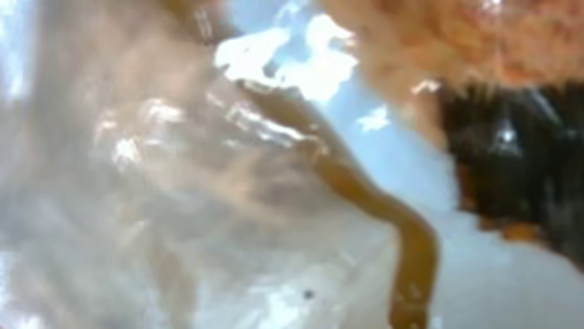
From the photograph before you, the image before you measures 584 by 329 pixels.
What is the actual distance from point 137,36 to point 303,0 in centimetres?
4.4

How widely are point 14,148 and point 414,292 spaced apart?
0.430ft

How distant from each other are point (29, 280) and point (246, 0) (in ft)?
0.457

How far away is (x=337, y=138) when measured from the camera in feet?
0.349

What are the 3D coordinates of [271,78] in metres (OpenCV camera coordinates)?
(-0.004, -0.015, 0.112)

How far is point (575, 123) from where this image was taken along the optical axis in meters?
0.080

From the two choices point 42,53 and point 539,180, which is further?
point 42,53

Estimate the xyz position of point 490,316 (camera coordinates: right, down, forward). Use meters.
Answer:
(0.033, 0.025, 0.099)

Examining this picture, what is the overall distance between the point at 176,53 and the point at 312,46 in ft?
0.111

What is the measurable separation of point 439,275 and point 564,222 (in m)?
0.024

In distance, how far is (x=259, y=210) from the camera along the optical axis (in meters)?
0.124

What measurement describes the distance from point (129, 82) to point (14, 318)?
0.391 feet

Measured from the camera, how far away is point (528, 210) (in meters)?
0.089

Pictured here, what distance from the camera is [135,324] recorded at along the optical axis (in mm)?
167

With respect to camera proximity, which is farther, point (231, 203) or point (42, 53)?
point (42, 53)

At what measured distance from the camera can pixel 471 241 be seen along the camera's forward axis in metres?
0.097

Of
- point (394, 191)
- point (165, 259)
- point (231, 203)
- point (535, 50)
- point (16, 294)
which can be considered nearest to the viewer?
point (535, 50)

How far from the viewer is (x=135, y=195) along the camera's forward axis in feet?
0.490

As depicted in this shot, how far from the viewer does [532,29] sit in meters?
0.079

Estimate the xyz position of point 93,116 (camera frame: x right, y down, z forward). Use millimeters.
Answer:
(-47, -11, 151)

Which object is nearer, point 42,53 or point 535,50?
point 535,50

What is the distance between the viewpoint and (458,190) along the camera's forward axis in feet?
0.311

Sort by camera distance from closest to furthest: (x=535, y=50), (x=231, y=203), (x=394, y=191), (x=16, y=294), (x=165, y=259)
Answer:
(x=535, y=50), (x=394, y=191), (x=231, y=203), (x=165, y=259), (x=16, y=294)
